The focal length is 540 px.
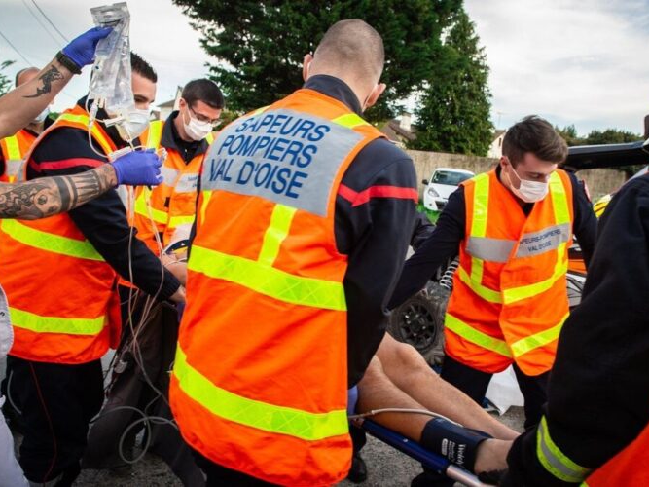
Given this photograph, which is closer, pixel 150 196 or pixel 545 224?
pixel 545 224

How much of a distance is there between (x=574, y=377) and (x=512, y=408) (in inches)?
134

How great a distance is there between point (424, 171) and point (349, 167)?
80.3 ft

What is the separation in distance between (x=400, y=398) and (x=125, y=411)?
1.61m

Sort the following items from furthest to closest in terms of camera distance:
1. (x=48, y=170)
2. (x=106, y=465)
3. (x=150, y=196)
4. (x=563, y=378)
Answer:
(x=150, y=196), (x=106, y=465), (x=48, y=170), (x=563, y=378)

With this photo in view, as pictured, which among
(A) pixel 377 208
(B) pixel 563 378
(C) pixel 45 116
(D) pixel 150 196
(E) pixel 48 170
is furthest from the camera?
(C) pixel 45 116

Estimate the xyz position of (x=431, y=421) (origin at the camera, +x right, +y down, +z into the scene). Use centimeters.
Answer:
(42, 70, 210)

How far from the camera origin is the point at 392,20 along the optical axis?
55.2 ft

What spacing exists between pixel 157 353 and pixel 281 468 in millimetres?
1694

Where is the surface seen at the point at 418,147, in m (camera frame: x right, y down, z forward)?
(5.96, -6.04, 33.70)

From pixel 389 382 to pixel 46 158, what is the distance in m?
1.82

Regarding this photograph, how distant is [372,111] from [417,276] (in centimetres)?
1708

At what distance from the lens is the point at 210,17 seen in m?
18.3

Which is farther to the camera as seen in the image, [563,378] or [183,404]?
[183,404]

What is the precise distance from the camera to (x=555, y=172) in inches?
115

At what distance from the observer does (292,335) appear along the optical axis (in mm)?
1523

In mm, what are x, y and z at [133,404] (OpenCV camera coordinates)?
(-1053, 892, 3047)

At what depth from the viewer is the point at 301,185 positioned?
154 cm

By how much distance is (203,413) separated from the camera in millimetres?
1604

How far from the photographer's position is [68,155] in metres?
2.43

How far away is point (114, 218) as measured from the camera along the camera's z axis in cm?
244

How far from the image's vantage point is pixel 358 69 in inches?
73.0
